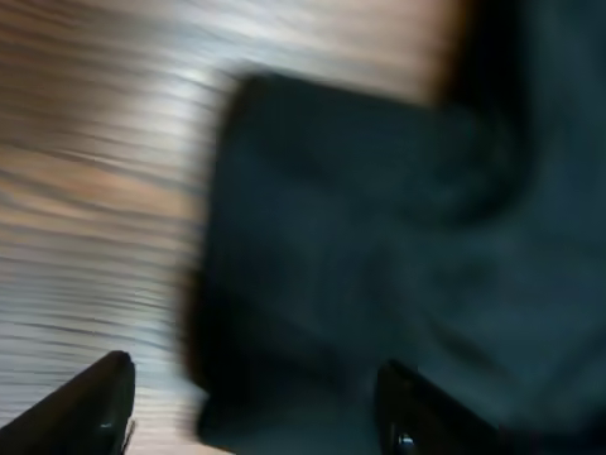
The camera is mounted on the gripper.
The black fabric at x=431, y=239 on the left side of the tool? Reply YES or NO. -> NO
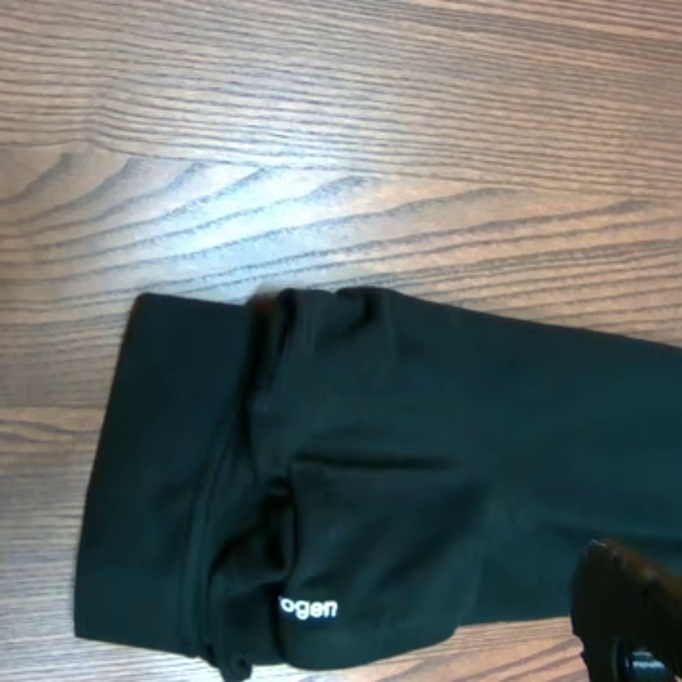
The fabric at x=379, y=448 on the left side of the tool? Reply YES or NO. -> NO
